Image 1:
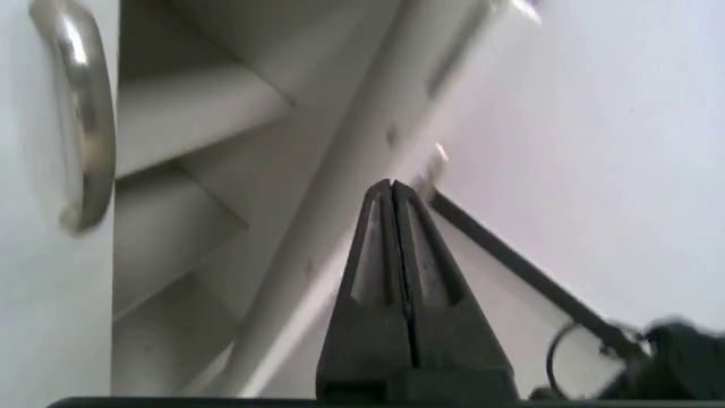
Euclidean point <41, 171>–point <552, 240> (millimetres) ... 1109
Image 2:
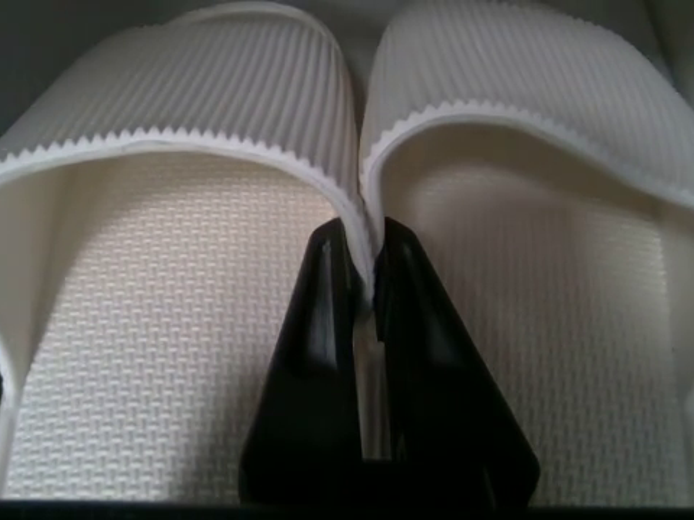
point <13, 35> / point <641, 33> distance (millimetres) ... 257
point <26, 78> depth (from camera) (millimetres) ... 175
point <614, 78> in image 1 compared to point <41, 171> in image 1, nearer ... point <41, 171> in image 1
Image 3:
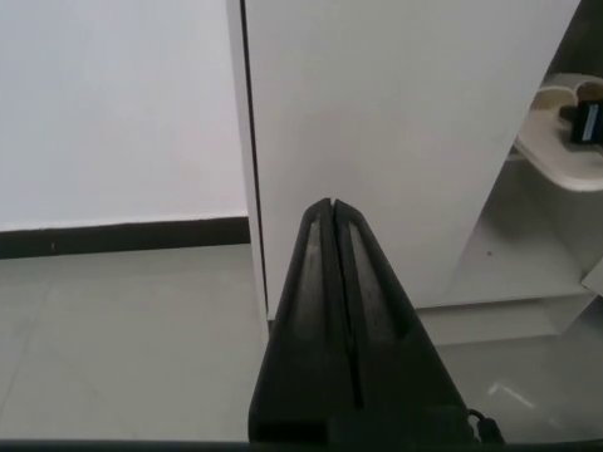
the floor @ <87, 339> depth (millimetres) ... 715
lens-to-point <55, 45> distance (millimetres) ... 562
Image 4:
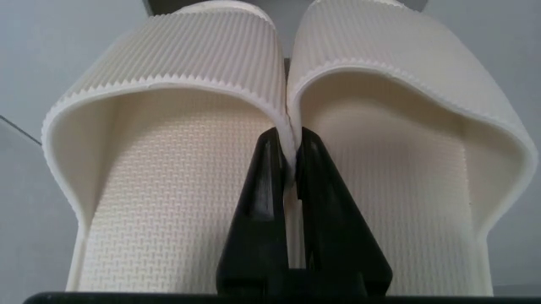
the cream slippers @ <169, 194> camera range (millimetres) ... 115
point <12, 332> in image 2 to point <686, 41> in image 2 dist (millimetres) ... 251
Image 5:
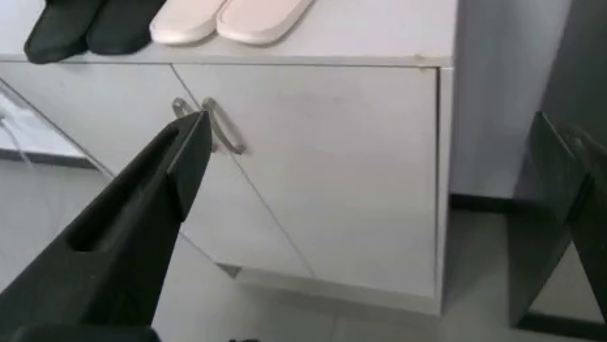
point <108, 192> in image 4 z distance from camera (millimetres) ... 123
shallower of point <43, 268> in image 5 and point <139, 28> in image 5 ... point <43, 268> in image 5
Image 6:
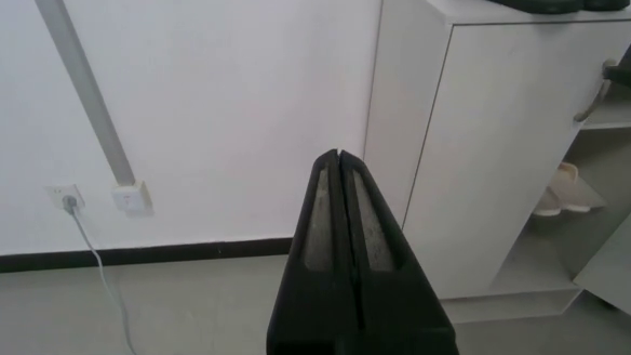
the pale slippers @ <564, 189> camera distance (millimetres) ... 875
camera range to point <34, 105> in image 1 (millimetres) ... 128
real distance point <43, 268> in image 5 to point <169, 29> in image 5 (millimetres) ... 415
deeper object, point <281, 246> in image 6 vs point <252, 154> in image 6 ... point <281, 246> in image 6
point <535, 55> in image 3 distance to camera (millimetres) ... 341
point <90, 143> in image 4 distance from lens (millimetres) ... 121
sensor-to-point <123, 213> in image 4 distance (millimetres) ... 117
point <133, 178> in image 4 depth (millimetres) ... 123
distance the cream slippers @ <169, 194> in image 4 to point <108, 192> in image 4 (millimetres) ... 32
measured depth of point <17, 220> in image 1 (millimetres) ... 143
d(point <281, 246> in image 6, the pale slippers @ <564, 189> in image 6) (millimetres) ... 772
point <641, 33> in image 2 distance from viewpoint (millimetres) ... 201
